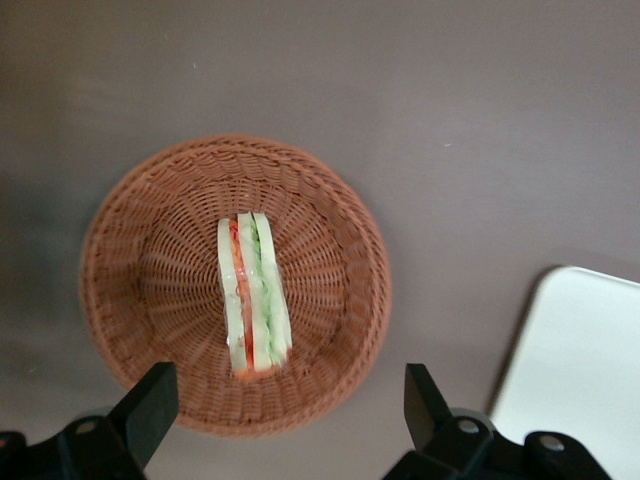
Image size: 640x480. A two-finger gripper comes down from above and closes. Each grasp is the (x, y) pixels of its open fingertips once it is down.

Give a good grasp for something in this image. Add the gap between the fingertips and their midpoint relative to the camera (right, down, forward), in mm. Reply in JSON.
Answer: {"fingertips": [[211, 305], [305, 302]], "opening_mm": 80, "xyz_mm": [-55, 50, 332]}

